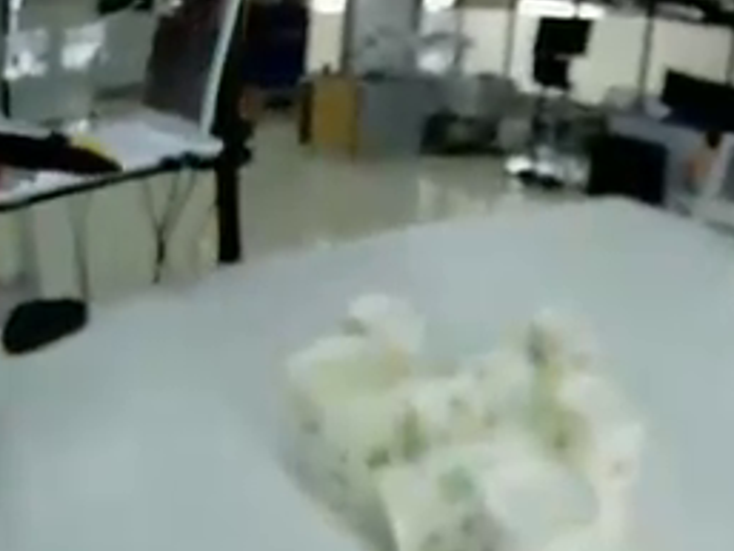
1. What distance is the point at (386, 1) from the camera at? [cm]
about 553.5 cm
2. What distance is the point at (406, 366) from the camera at? [cm]
about 39.7 cm
3. What distance is the point at (58, 429) from the camera at? [cm]
about 41.7 cm
4. What distance is the point at (415, 204) from the camera at? [cm]
about 410.8 cm
5. What distance is the point at (355, 478) from the camera at? [cm]
about 33.8 cm
